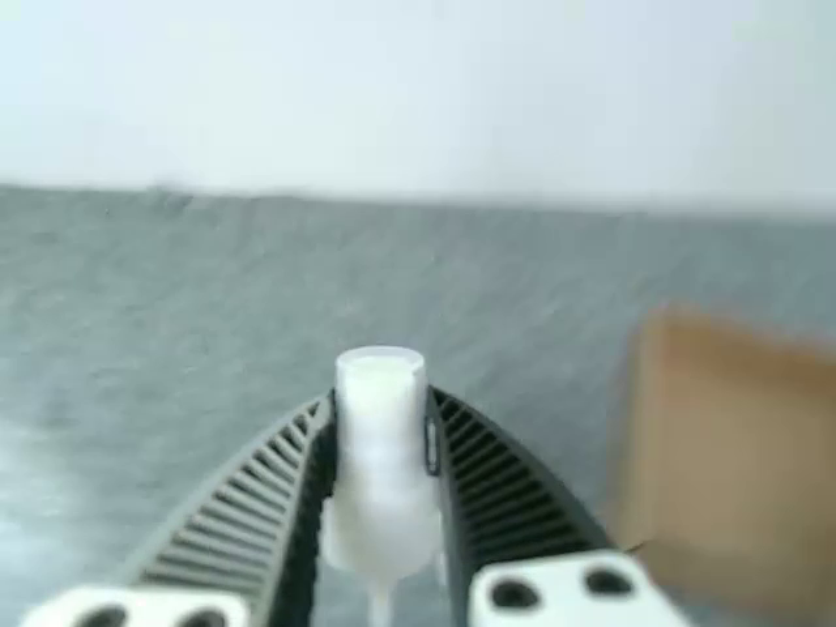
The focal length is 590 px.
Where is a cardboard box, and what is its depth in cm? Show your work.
Location: (726, 512)
Edges: (718, 598), (756, 333)
Apparent size = sqrt((756 - 718)^2 + (598 - 333)^2) = 268 px
True size ≈ 16.2 cm
Distance = focal length * true size / apparent size = 590 * 16.2 / 268 = 35.7 cm
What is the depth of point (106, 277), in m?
0.438
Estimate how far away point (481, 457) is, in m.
0.105
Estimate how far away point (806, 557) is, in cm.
34.7
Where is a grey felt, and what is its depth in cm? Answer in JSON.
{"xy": [170, 320], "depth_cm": 41.7}
